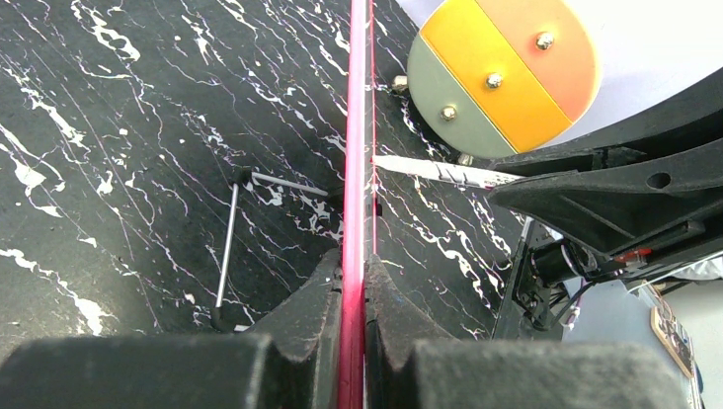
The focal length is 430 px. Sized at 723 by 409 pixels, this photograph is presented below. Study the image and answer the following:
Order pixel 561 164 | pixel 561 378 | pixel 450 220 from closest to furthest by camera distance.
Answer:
pixel 561 378 → pixel 561 164 → pixel 450 220

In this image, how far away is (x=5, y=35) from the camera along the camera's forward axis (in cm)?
33.3

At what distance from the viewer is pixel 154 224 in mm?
342

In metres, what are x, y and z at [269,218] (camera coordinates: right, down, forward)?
(-0.089, 0.014, 0.413)

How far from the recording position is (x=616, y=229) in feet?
0.758

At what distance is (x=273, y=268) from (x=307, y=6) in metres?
0.402

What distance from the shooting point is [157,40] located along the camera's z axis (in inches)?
16.60

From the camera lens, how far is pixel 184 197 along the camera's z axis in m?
0.368

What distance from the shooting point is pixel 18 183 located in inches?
11.63

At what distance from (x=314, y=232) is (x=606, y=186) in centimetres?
28.8

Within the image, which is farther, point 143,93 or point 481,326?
point 481,326

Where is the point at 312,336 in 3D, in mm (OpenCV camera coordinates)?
(-8, 23, 73)

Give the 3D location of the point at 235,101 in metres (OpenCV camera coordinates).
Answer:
(-0.133, -0.109, 0.449)

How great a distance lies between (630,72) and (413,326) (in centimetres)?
82.5

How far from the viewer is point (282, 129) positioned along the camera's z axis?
1.553 ft

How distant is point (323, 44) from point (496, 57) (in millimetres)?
232

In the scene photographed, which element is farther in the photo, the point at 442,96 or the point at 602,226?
the point at 442,96

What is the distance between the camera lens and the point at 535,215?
24.7 centimetres

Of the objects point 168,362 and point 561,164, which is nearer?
point 168,362

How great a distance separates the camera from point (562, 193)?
0.230 m

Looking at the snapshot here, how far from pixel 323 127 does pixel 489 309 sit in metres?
0.323

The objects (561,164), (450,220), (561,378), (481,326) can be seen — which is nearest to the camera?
(561,378)

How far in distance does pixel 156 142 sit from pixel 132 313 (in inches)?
5.94
